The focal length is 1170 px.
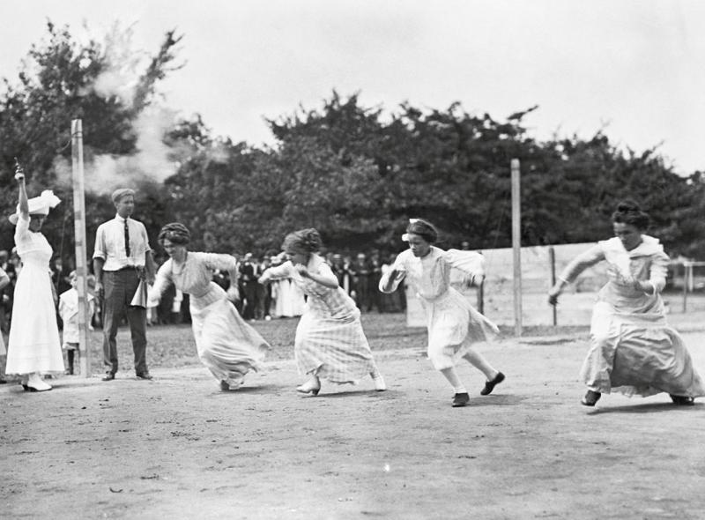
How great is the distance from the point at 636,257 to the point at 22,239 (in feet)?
20.3

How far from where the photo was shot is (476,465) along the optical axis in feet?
20.8

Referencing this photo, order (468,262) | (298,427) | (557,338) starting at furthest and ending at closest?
(557,338) → (468,262) → (298,427)

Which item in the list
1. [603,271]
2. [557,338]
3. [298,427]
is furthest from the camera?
[603,271]

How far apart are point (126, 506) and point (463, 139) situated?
40791mm

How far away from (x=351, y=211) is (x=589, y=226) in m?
12.9

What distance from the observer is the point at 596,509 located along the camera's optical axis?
5.16 m

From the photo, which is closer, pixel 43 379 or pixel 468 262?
pixel 468 262

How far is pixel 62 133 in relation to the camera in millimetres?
23297

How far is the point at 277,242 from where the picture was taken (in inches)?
1407

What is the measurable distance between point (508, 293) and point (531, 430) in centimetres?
1715

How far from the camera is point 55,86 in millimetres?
23703

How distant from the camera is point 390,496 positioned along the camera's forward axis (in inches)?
220

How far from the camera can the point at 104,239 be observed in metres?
12.5

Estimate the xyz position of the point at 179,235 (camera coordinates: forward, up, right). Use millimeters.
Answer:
(11492, 239, -1705)

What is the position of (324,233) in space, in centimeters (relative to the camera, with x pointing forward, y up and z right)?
(3881, 89, -92)

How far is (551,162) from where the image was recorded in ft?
154

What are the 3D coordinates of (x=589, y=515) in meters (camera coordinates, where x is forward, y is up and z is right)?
(5.07, -1.11, 1.03)

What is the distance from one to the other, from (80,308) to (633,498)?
908 cm

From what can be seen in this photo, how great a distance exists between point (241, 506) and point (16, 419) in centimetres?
441

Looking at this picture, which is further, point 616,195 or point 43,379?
point 616,195

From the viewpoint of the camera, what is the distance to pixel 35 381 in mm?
11727

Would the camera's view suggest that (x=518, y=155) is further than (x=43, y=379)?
Yes
